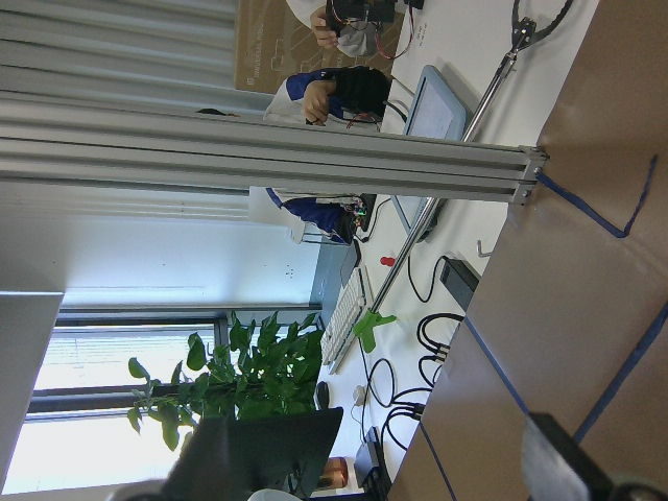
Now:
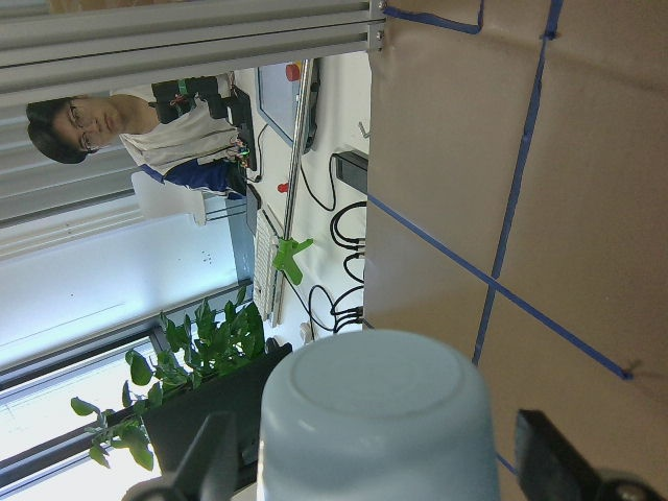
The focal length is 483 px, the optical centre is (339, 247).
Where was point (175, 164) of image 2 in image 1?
[296, 197]
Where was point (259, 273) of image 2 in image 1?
[335, 322]
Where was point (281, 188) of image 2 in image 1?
[383, 260]
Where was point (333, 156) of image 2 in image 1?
[443, 257]
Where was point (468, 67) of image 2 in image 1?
[601, 261]
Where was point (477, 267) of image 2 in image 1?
hidden
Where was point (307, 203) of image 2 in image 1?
[403, 284]
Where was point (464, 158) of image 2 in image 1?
[571, 336]
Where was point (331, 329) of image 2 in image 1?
[385, 407]
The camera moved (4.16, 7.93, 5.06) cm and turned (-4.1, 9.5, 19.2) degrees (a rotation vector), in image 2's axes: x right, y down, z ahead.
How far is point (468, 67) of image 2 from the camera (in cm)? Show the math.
Match in image 1: (601, 261)
Lens distortion: small
With the camera's turn undone = (601, 261) rotated by (4.1, -9.5, -19.2) degrees = (493, 159)
Parallax in y = 159 - 67 = 92 px
Pixels from centre = 159 - 247 = -88 px
Depth = (focal length × move down - pixels from centre × move ahead) / parallax = (483 × 7.93 - (-88) × 5.06) / 92 = (3830.19 - (-445.28)) / 92 = 4275.47 / 92 = 46.5 cm
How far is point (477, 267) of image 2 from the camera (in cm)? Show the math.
Match in image 1: hidden, so can't triangulate
Depth ≈ 54.7 cm
